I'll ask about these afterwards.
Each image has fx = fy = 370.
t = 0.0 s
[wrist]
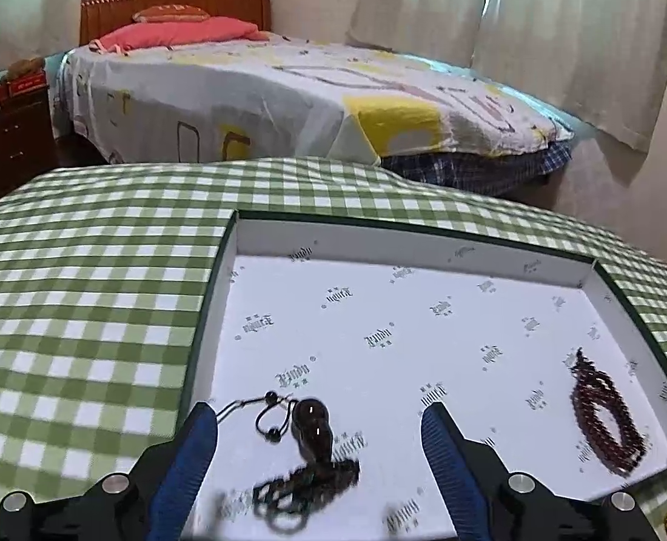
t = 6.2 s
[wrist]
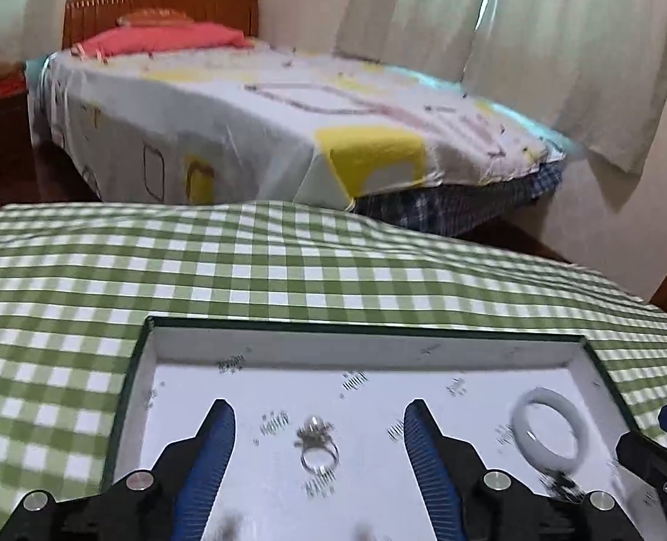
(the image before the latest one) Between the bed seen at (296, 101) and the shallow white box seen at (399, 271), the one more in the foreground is the shallow white box.
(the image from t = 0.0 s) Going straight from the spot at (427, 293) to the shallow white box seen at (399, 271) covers 1 inch.
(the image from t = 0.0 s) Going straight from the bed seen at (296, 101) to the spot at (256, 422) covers 18 inches.
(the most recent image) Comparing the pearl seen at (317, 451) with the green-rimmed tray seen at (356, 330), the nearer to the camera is the pearl.
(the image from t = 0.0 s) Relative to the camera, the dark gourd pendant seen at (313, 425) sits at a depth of 6 inches.
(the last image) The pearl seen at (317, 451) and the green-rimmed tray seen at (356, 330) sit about 3 inches from each other.
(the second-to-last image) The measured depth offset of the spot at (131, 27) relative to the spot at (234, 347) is 50 inches.
